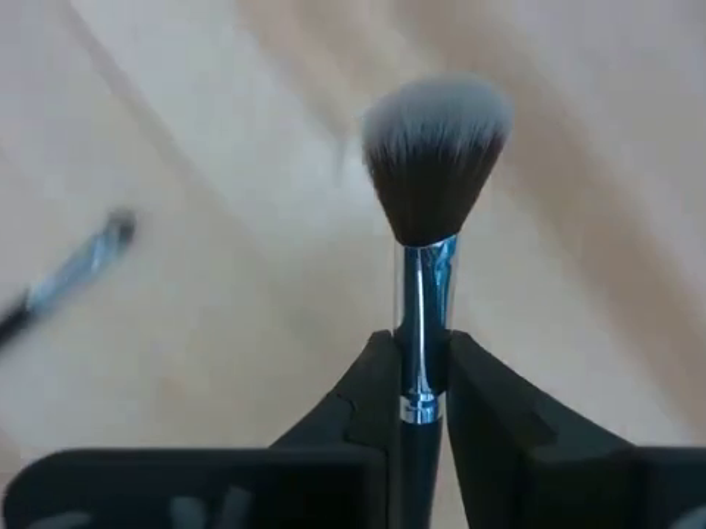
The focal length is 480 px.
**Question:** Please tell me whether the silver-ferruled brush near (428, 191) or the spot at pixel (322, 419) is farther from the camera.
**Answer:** It's the silver-ferruled brush near (428, 191).

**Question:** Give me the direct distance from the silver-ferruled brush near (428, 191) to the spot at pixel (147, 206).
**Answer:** Close to 10.7 centimeters.

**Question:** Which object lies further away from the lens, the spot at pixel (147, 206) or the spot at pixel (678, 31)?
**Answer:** That would be the spot at pixel (678, 31).

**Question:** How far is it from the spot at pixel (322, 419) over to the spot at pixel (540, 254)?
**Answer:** Roughly 13.6 centimeters.

